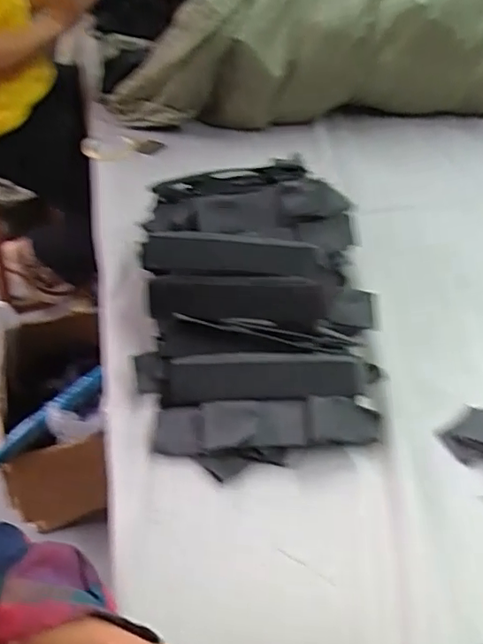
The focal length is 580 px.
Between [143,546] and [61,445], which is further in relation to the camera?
[61,445]

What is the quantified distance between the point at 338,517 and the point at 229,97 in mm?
793

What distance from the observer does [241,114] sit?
1.08 metres

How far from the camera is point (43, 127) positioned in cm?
128.3

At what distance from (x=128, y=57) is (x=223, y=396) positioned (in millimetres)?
873

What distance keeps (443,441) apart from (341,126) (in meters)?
0.71

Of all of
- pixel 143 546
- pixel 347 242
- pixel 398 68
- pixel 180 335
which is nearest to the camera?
pixel 143 546

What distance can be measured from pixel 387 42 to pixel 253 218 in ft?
1.72

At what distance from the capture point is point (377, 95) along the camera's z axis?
3.605 feet

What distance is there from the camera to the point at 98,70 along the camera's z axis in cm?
142.8

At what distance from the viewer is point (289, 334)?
0.60 meters

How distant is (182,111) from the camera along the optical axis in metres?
1.06

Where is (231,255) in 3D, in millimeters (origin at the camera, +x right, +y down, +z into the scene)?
(-11, -72, 626)

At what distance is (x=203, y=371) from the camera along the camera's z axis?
59.3 centimetres

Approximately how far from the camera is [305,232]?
0.65 meters

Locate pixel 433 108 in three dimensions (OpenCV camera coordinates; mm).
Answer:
(385, -428, 1152)

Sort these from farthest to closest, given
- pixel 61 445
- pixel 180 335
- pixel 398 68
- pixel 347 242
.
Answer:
pixel 61 445 > pixel 398 68 > pixel 347 242 > pixel 180 335

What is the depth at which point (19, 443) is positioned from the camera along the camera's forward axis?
3.786 feet

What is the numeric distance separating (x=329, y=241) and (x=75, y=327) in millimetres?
930

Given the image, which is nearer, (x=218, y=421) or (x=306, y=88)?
(x=218, y=421)

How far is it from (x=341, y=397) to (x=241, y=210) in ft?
0.81

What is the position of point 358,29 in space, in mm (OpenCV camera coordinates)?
(215, -536, 1049)

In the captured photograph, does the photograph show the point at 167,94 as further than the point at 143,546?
Yes
